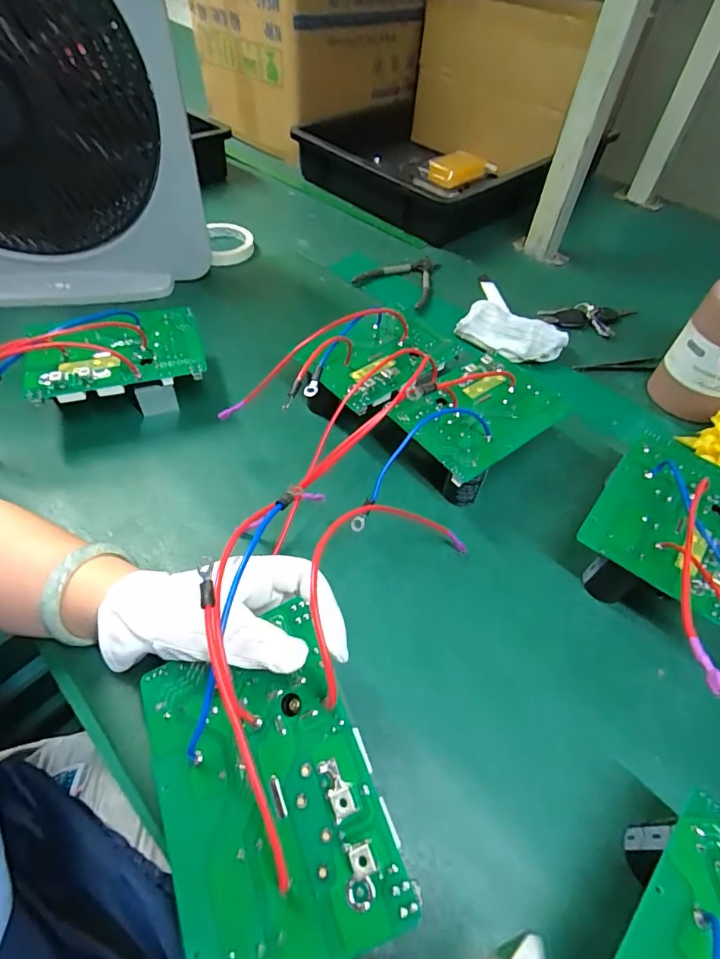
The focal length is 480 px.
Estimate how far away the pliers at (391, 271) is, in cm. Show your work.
Edge pixels: (350, 282), (432, 282)
Real span across the view: about 11.7 cm
Span in pixels = 432 - 350 = 82 px
Depth = focal length * real span / span in pixels = 480 * 11.7 / 82 = 68.5 cm
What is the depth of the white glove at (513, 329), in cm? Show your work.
Edge pixels: (470, 307), (559, 356)
Real span across the view: about 12.8 cm
Span in pixels = sqrt((559 - 470)^2 + (356 - 307)^2) = 102 px
Depth = focal length * real span / span in pixels = 480 * 12.8 / 102 = 60.2 cm
